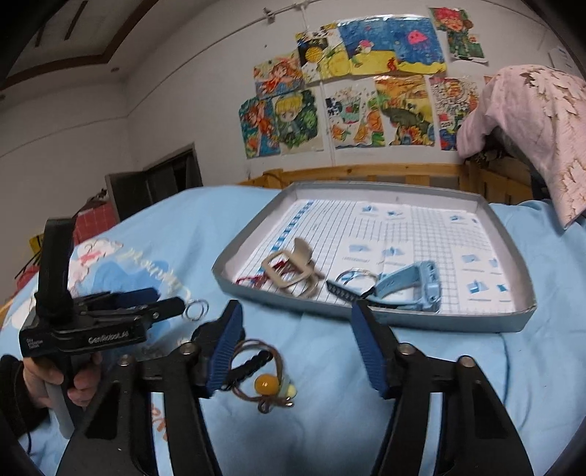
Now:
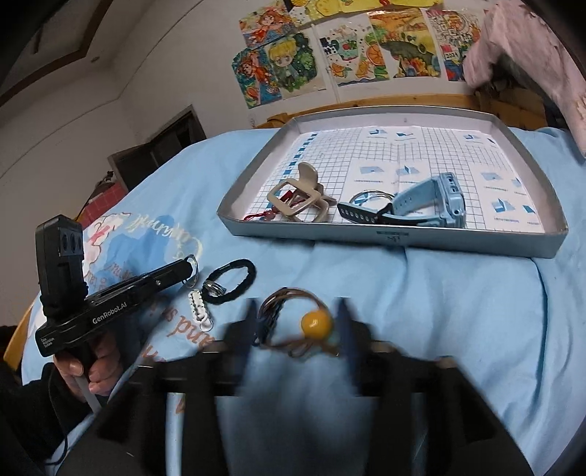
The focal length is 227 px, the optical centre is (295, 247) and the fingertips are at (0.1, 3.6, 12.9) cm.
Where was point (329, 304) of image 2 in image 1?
[310, 372]
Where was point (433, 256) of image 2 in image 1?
[408, 334]
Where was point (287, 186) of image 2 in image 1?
[280, 256]
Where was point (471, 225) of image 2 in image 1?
[446, 306]
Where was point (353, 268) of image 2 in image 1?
[336, 341]
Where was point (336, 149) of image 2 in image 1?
[329, 222]
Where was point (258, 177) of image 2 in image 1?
[253, 239]
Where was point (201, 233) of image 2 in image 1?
[192, 284]
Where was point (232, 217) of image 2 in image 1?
[224, 276]
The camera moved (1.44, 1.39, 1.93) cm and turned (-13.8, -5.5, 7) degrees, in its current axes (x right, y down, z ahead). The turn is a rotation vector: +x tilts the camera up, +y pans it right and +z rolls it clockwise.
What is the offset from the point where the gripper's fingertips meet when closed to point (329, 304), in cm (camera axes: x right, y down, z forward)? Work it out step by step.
Same point in image 1: (310, 372)
Lens distortion: too large to triangulate
Depth ~ 14.5 cm
Right of the camera = (x - centre x) * depth / focal length = (329 - 295) * 14.5 / 227 = 2.2 cm
Down from the camera = (y - centre y) * depth / focal length = (304 - 247) * 14.5 / 227 = 3.6 cm
Offset = (right, down, depth) - fingertips = (2.2, 3.6, 14.5) - (0.1, 3.6, 12.9) = (2.1, 0.0, 1.6) cm
Between the fingers? no
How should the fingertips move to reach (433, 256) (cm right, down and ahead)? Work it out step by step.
Same point in image 1: (408, 334)
Lens distortion: too large to triangulate
Depth ~ 13.3 cm
Right of the camera ~ 9.4 cm
Down from the camera ~ 0.6 cm
Offset = (right, down, depth) - fingertips = (9.4, 0.6, 13.3) - (0.1, 3.6, 12.9) = (9.3, -3.0, 0.4) cm
Between the fingers? no
